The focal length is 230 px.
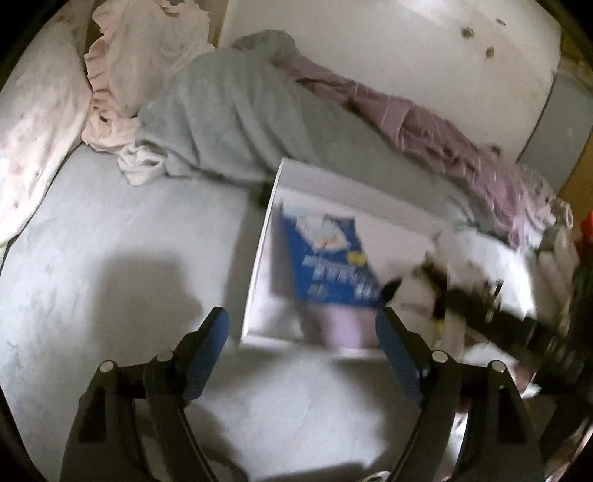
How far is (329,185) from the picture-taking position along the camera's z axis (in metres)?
0.267

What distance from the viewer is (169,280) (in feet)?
0.584

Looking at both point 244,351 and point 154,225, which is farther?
point 154,225

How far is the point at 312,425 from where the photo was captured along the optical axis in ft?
0.438

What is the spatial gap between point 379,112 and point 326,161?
123mm

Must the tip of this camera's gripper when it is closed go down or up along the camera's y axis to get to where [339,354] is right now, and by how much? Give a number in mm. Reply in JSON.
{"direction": "down", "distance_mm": 37}

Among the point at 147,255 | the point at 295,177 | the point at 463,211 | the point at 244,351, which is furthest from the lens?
the point at 463,211

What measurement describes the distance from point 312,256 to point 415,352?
0.435 feet

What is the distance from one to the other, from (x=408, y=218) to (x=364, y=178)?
0.282 feet

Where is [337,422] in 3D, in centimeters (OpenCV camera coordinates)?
(2.8, 13.6, 13.8)

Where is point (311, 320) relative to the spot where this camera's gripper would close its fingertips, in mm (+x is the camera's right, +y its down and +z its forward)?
(9, 25, 53)

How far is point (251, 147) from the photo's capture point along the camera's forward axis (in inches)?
9.92

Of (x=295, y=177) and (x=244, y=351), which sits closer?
(x=244, y=351)

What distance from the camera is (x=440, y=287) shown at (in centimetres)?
20.8

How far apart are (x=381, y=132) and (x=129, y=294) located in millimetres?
359

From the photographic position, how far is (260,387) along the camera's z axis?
0.475 ft

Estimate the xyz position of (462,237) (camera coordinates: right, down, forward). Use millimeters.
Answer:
(328, -23, 379)

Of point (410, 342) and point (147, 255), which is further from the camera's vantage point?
point (147, 255)

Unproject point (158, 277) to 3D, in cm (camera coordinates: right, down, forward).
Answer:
(-12.9, 2.6, 17.6)

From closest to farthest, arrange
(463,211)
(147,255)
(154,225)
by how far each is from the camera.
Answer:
1. (147,255)
2. (154,225)
3. (463,211)

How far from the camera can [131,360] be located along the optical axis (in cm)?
12.4

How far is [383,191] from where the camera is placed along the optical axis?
0.957 ft

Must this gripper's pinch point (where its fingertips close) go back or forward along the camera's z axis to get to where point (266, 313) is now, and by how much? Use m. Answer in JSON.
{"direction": "forward", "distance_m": 0.047}

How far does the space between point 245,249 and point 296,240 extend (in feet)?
0.184

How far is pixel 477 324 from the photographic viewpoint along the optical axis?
0.174 metres

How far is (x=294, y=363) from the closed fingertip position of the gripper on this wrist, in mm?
65

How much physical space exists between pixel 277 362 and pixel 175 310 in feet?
0.309
